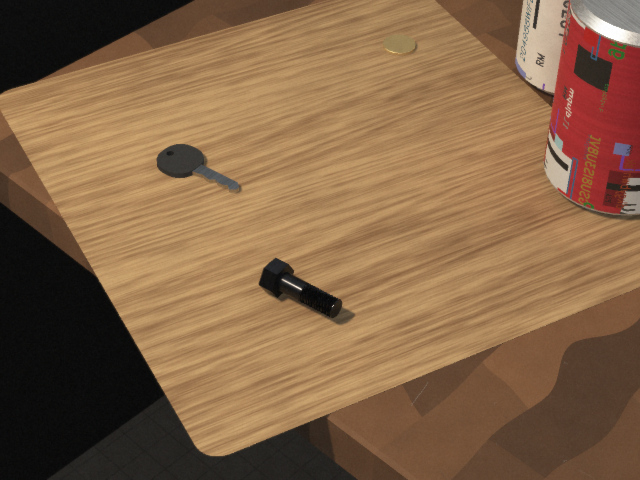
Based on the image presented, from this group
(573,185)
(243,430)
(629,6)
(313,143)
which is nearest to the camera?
(243,430)

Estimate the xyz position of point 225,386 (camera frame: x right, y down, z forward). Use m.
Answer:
(-0.042, 0.065, 0.585)

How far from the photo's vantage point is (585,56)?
62.0 centimetres

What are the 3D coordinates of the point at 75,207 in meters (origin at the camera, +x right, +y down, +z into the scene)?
(-0.126, -0.017, 0.674)

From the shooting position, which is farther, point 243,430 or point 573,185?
point 573,185

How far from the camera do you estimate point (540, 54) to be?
730 millimetres

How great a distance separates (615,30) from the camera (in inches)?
23.74

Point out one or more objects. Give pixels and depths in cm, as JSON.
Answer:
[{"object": "bolt", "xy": [297, 288], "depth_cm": 61.5}, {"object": "key", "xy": [191, 165], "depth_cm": 69.5}]

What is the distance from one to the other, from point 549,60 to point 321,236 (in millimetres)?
175

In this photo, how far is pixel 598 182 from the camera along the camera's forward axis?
2.155ft

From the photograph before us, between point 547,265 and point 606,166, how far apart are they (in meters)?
0.057

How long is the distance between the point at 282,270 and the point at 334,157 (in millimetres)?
108

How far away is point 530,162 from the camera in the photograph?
27.71 inches

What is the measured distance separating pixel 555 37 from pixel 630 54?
118 millimetres

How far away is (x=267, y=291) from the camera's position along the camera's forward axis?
0.625m

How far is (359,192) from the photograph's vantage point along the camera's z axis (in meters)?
0.684

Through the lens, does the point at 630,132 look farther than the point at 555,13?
No

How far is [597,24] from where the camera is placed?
0.608m
